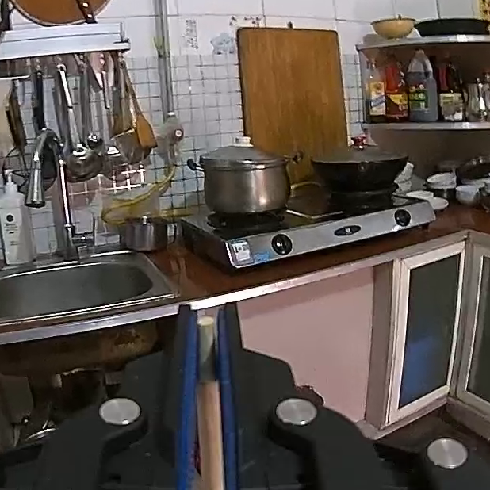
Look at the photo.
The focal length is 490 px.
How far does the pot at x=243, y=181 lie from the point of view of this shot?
The camera sees the pot at x=243, y=181 at a depth of 128 centimeters.
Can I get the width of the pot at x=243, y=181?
The physical width of the pot at x=243, y=181 comes out to 25 centimeters.
